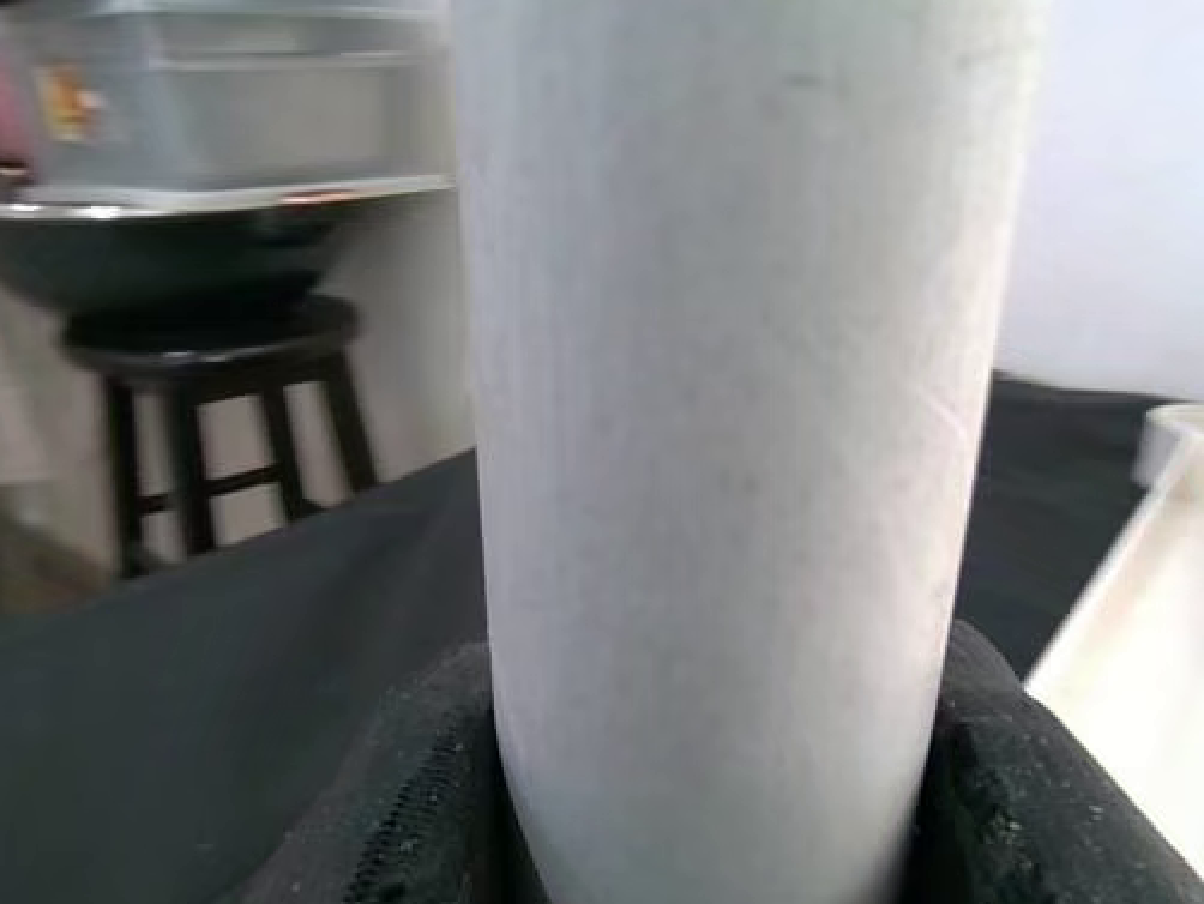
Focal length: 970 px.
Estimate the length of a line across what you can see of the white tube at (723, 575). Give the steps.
Physical size ≈ 3.1 cm
Edges: (488, 575), (953, 575)
Apparent size = 953 − 488 = 465 px
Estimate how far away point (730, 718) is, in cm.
6.1
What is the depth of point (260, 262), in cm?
86.3
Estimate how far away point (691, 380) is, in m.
0.055
